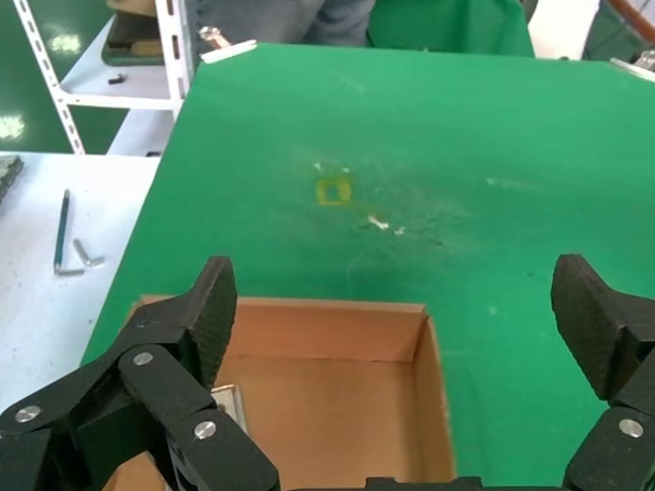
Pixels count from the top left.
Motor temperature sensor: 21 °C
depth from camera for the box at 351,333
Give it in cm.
33.8
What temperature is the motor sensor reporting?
The motor sensor is reporting 21 °C.
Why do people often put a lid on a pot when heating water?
A lid keeps heat in, so the water boils sooner.
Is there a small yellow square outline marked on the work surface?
Yes, there is.
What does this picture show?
A black two-fingered gripper is held over a green work surface with an open cardboard box, beside a pale surface with a few small metal items and a white metal rack.
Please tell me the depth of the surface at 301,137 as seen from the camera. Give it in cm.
52.8
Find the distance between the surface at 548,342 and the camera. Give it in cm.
36.7
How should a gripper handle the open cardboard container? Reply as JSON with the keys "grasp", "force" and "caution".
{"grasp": "pinch one upright side wall near its top edge", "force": "gentle", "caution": "avoid crushing or bending the cardboard"}
